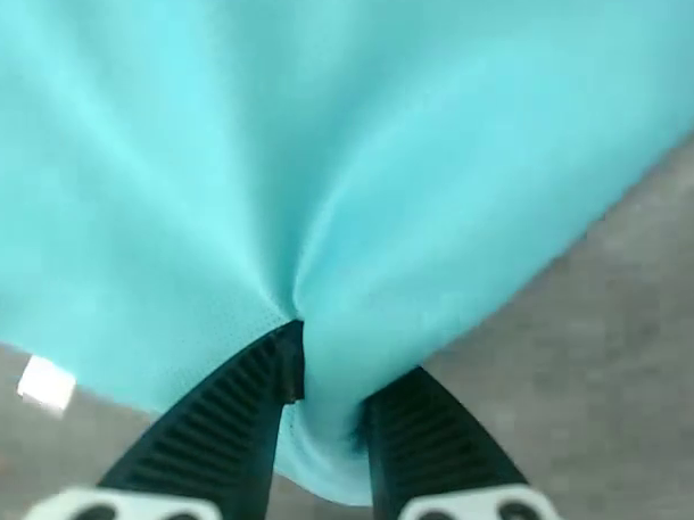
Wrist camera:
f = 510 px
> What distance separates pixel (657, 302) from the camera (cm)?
It's roughly 12.1 cm from the lens.
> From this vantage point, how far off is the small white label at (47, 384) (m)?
It's about 0.175 m away.
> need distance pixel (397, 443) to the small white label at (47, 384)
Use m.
It comes to 0.136 m.
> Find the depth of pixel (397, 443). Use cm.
Around 9.3 cm.
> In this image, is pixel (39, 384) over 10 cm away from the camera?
yes
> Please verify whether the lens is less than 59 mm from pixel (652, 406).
no
